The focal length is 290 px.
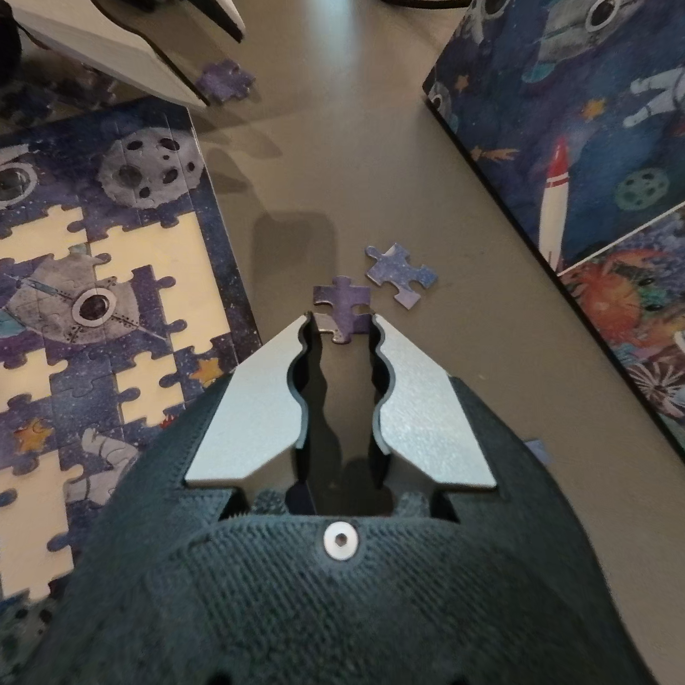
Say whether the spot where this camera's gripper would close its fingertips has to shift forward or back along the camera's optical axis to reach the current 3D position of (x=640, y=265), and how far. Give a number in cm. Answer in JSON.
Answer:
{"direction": "back", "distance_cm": 2.2}

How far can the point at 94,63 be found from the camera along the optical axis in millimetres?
120

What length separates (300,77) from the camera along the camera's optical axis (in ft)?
0.645

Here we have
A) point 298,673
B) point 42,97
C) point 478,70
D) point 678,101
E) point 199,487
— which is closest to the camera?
point 298,673

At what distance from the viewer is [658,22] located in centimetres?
11.1

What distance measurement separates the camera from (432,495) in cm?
6.4

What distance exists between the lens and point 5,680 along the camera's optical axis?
0.385ft

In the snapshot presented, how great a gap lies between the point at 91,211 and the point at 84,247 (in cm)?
2.4

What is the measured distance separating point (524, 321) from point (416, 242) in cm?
7.3

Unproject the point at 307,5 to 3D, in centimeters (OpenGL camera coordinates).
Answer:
(-2.6, 25.0, -21.3)

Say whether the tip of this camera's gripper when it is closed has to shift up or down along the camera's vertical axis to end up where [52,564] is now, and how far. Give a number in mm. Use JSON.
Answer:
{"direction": "down", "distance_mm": 113}

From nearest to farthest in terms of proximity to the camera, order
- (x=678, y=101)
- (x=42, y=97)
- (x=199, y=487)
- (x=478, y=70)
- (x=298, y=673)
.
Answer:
(x=298, y=673), (x=199, y=487), (x=678, y=101), (x=478, y=70), (x=42, y=97)

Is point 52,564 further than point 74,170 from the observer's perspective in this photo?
No

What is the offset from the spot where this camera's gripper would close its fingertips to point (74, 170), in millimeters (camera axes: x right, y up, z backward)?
(-166, 92, -25)

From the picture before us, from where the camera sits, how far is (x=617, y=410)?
143mm

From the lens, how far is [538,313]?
0.156 m

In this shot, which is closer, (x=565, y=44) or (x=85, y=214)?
(x=565, y=44)

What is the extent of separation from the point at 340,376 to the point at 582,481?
0.408 feet

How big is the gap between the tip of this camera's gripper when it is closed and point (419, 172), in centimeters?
10.6

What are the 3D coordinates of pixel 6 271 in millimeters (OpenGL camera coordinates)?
(-188, 40, -161)

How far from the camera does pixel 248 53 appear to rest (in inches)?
7.95

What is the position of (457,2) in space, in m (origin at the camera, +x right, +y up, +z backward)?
(0.078, 0.230, -0.195)

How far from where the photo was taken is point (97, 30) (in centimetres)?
11.0

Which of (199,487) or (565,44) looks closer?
(199,487)

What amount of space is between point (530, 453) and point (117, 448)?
17.1 centimetres

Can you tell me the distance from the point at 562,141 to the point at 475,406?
0.148m

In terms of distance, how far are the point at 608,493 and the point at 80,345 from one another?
0.272 metres
